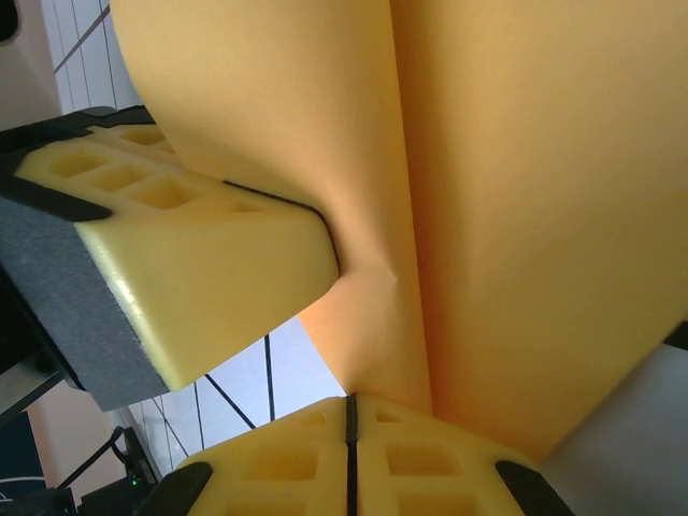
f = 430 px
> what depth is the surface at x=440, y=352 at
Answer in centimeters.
Close to 9 centimeters.
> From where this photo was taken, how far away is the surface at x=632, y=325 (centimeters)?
Its depth is about 6 centimeters.
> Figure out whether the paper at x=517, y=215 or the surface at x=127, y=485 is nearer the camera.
The paper at x=517, y=215 sits closer.
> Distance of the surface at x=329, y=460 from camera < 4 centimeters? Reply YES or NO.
NO
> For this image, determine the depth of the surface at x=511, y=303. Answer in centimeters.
I'd estimate 7 centimeters.
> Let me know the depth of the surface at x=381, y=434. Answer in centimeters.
Its depth is about 7 centimeters.
